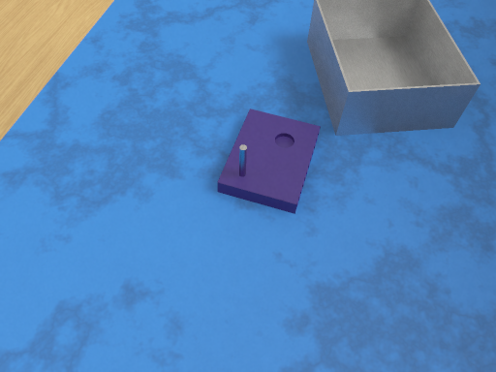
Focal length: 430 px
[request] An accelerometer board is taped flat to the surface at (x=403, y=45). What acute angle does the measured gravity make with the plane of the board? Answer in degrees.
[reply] 89°
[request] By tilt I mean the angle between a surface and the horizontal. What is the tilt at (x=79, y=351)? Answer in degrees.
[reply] 0°
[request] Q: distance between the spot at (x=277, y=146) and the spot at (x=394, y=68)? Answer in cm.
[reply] 21.0cm
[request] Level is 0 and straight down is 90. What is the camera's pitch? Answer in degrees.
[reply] 55°
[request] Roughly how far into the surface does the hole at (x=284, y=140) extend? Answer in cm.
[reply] 0.5cm
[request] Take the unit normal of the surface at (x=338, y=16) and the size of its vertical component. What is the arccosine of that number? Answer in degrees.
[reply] 90°
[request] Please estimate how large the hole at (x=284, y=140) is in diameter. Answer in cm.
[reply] 2.0cm
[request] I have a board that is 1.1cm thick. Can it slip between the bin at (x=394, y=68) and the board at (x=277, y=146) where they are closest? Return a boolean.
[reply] True
